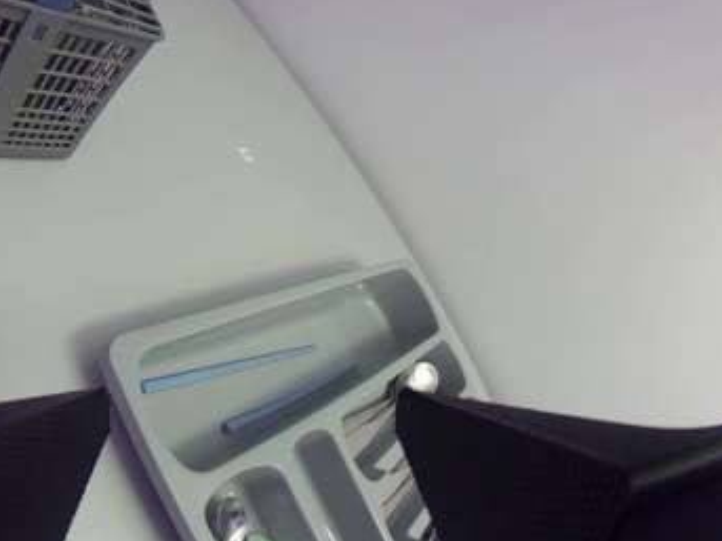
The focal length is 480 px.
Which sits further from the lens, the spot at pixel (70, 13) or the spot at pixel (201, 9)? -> The spot at pixel (201, 9)
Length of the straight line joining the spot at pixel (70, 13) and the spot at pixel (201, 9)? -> About 20 inches
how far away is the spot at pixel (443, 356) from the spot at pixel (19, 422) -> About 18 inches
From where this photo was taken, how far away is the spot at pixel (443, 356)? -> About 19 inches
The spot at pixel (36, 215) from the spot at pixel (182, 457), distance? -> About 7 inches
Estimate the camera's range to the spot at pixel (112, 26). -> About 8 inches
